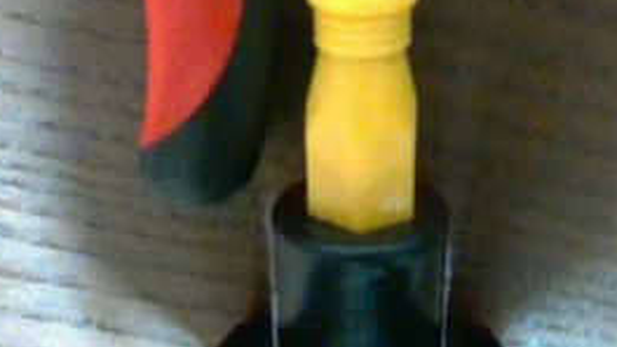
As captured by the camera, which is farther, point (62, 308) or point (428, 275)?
point (62, 308)

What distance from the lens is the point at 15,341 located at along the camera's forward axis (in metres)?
0.10

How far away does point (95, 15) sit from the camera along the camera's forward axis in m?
0.08

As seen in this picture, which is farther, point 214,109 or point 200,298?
point 200,298

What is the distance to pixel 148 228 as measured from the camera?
93 mm

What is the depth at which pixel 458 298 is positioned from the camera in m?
0.09

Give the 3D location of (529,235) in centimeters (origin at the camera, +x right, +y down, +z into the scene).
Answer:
(2.6, 0.7, 8.9)

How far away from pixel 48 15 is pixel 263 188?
0.03 meters

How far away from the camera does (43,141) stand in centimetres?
8.9

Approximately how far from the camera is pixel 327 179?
0.07m

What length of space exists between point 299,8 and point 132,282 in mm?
41

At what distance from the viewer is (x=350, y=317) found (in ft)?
0.25

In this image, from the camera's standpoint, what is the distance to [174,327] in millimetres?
99

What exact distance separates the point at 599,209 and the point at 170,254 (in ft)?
0.17

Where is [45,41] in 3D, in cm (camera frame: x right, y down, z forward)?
(-2.8, -1.4, 8.3)

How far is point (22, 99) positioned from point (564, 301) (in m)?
0.07

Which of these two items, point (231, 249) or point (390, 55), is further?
point (231, 249)

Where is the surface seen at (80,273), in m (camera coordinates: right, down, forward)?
(-0.027, 0.012, 0.096)

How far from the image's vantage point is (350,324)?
76 mm

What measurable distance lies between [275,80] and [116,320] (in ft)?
0.13

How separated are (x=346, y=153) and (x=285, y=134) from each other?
0.01m
